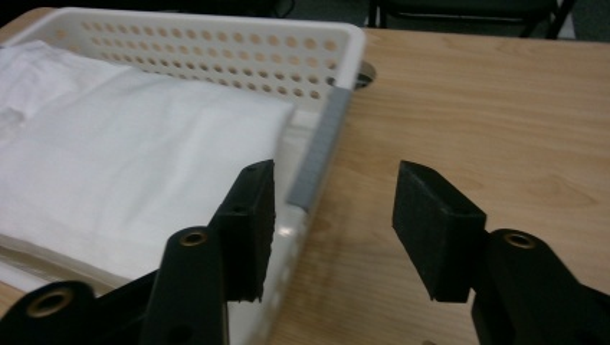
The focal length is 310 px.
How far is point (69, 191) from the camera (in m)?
0.181
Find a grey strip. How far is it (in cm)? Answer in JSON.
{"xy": [317, 161], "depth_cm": 14.9}
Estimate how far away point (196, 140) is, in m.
0.190
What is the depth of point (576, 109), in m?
0.253
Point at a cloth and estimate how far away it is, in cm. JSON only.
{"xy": [130, 143], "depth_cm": 19.3}
